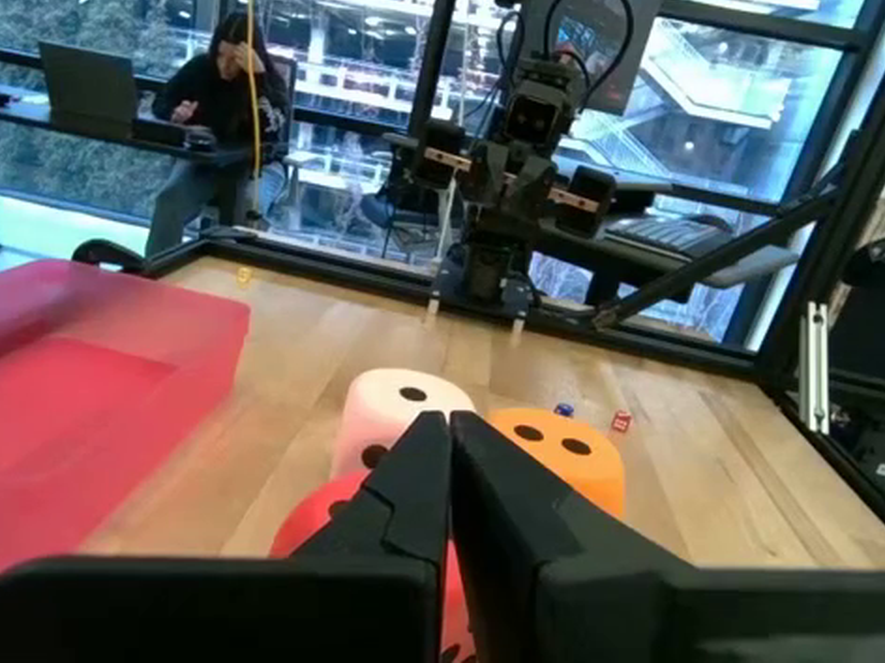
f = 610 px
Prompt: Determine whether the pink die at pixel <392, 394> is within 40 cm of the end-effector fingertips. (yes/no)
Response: Yes

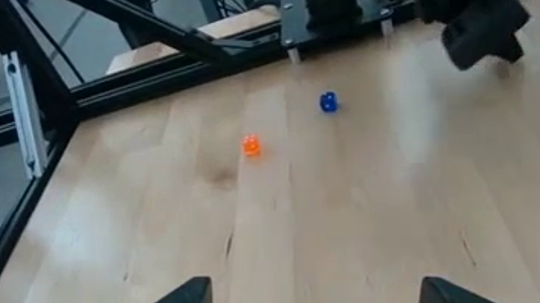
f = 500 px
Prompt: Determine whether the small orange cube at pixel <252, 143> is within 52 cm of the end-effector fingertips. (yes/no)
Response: Yes

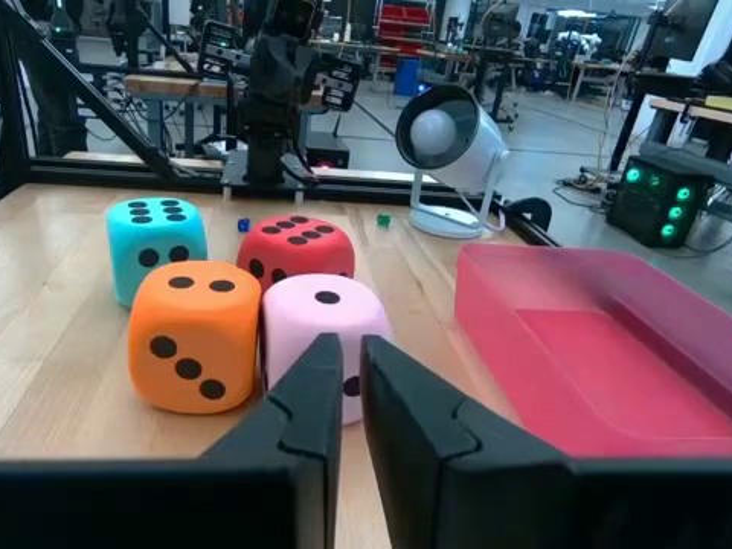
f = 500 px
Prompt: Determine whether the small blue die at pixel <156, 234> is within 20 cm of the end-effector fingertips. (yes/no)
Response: No

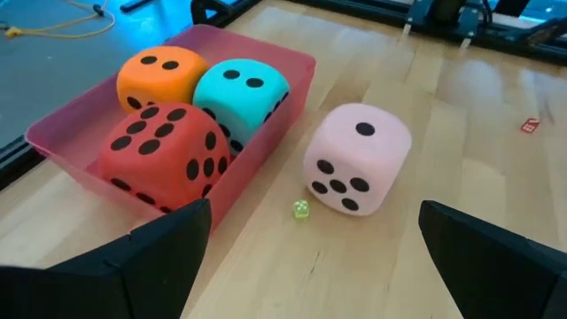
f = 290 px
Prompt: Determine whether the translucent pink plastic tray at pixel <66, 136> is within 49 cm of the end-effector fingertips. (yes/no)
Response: Yes

